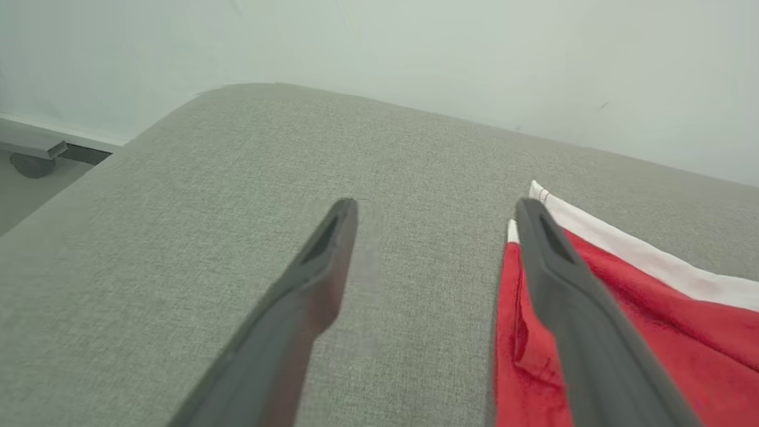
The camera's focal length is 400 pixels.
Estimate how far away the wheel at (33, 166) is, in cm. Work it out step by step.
True span: about 7.0 cm
Endpoints: (12, 163), (52, 170)
Span in pixels = sqrt((52 - 12)^2 + (170 - 163)^2) = 41 px
Distance from the camera = focal length * true span / span in pixels = 400 * 7.0 / 41 = 68.3 cm
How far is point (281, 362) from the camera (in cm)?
6.4
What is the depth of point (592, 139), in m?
0.63
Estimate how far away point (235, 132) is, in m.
0.34
